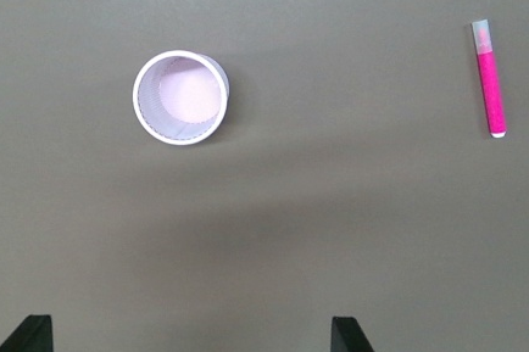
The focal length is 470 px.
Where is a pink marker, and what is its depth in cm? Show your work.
Location: (489, 73)
Endpoints: (479, 20), (499, 137)
Size in pixels = sqrt((499 - 479)**2 + (137 - 20)**2) = 119 px
True size ~ 13.1 cm
Distance = focal length * true size / size in pixels = 470 * 13.1 / 119 = 51.7 cm
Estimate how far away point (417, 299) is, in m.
0.58
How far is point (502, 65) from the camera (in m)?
0.52
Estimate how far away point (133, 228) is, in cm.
59.0
